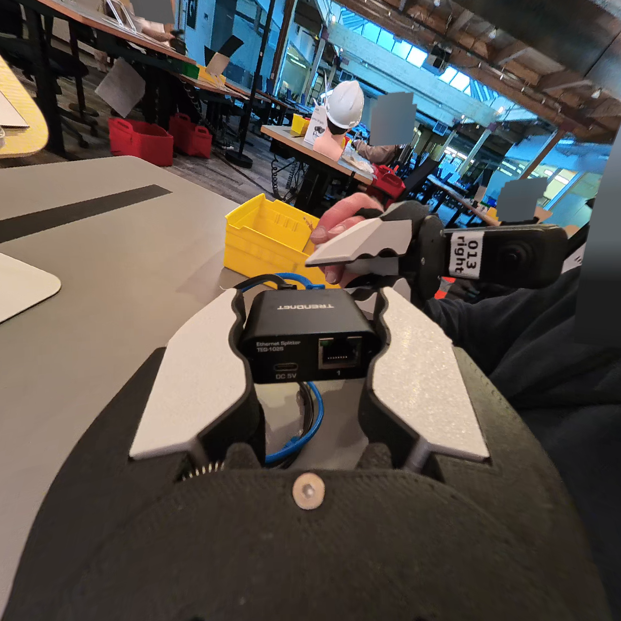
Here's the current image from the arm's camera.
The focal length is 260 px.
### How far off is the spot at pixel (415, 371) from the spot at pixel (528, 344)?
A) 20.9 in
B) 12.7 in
B) 12.7 in

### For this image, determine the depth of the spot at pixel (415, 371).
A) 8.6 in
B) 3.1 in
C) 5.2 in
B) 3.1 in

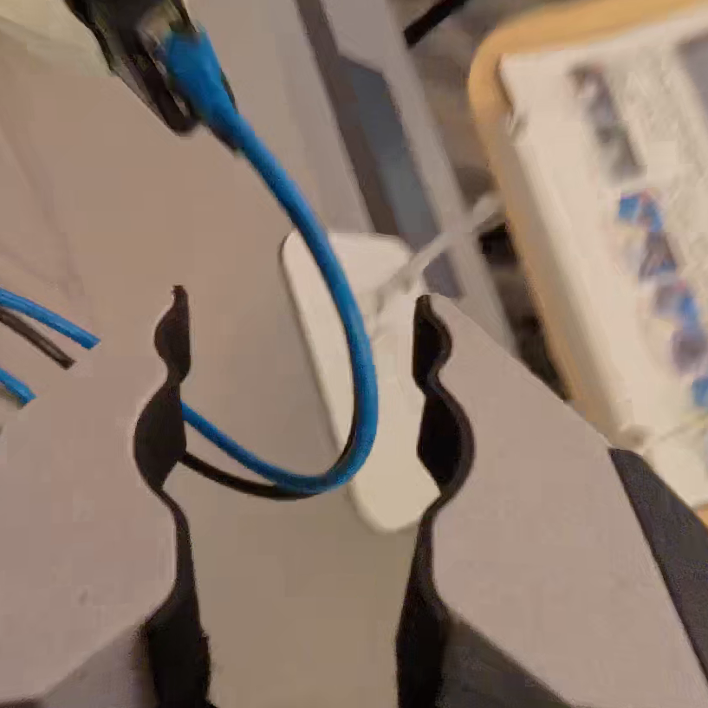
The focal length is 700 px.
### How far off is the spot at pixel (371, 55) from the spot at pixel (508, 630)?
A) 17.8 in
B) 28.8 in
B) 28.8 in

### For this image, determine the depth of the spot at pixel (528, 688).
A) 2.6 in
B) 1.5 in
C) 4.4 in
A) 2.6 in

